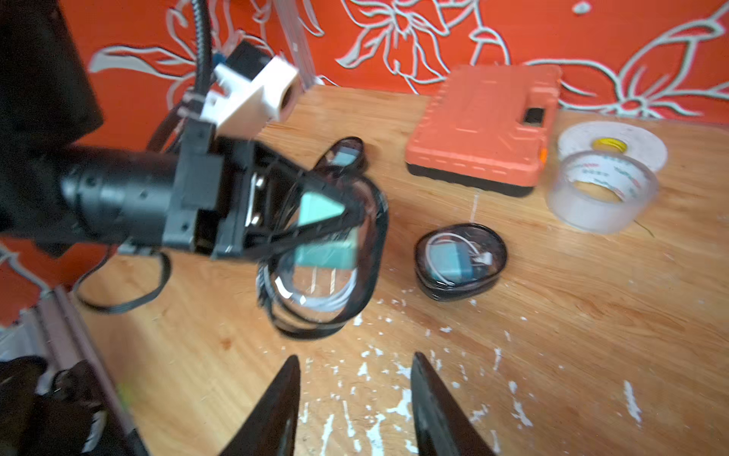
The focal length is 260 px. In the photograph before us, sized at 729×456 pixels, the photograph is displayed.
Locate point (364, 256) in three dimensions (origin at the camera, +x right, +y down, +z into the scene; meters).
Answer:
(0.005, 0.022, 0.178)

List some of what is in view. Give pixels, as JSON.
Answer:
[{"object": "black-rimmed clear pouch", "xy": [327, 253]}]

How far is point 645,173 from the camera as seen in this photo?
296 mm

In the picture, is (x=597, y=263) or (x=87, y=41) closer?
(x=597, y=263)

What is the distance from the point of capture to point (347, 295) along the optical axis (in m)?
0.169

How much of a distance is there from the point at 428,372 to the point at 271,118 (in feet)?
0.620

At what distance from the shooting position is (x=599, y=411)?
8.65 inches

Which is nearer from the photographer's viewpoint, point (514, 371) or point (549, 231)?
point (514, 371)

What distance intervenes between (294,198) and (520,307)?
0.885ft

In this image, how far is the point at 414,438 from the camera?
9.27 inches

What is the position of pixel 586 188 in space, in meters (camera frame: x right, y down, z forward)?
(0.315, -0.043, 0.349)

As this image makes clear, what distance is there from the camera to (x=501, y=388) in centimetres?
24.4

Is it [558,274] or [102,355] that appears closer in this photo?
[558,274]

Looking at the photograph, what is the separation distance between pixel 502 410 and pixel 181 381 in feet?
1.183

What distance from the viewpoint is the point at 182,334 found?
354mm

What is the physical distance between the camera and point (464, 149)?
1.217 feet

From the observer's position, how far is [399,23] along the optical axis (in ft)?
1.814

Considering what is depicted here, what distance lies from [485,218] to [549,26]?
336mm
